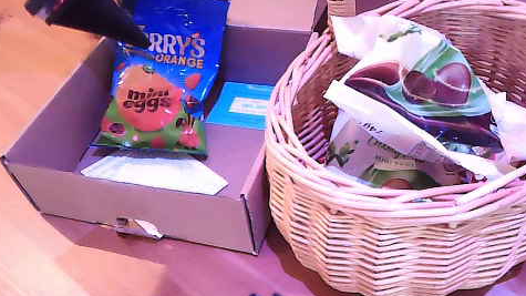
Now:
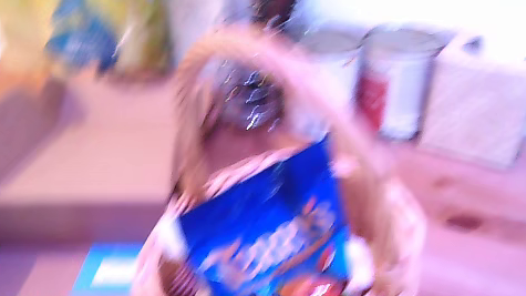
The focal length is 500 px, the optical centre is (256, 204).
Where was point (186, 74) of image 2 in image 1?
out of view
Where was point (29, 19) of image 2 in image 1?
out of view
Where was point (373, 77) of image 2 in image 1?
out of view
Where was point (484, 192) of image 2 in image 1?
out of view
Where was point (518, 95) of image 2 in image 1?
out of view
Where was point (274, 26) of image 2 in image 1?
out of view
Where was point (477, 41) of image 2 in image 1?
out of view
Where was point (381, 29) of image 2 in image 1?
out of view
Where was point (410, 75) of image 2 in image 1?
out of view
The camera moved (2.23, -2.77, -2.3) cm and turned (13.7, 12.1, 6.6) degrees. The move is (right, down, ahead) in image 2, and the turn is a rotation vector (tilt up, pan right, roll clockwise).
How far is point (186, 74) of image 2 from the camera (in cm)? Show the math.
In image 1: out of view, so can't triangulate
Depth: about 31.5 cm
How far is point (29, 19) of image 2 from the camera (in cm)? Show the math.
In image 1: out of view, so can't triangulate
Depth: about 80.2 cm
